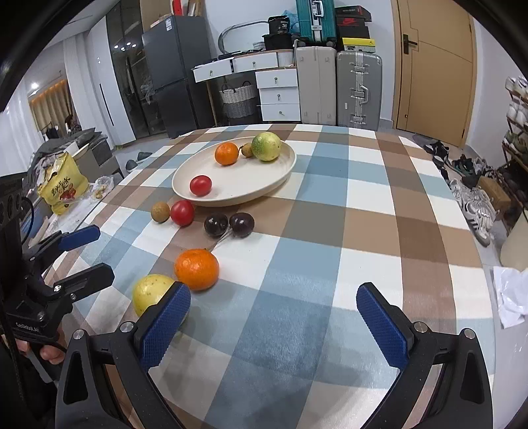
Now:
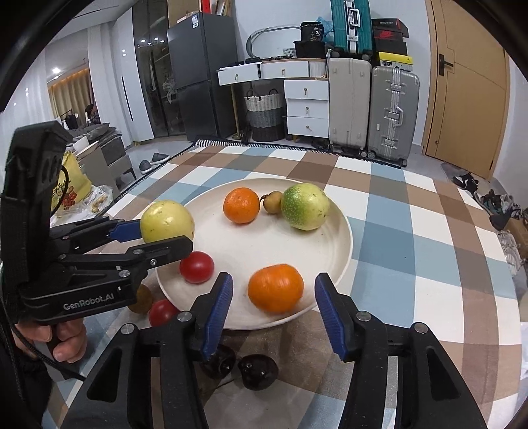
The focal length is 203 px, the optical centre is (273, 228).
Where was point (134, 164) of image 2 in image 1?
[121, 164]
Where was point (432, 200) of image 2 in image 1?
[370, 143]
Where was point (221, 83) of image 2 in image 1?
[197, 80]
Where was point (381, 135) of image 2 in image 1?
[349, 113]
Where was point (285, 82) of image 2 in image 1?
[257, 73]
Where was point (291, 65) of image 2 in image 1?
[261, 58]
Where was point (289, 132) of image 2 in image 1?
[264, 119]
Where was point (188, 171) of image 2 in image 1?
[182, 147]
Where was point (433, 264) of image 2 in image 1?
[364, 173]
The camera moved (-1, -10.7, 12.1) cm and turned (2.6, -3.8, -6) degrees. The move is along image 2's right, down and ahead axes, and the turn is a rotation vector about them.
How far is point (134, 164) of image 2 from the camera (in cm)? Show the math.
Same point in image 1: (121, 164)
Lens distortion: too large to triangulate
Depth by eye ≈ 206.1 cm
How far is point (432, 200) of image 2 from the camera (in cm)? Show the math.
Same point in image 1: (370, 143)
Lens distortion: too large to triangulate
Depth by eye ≈ 27.9 cm
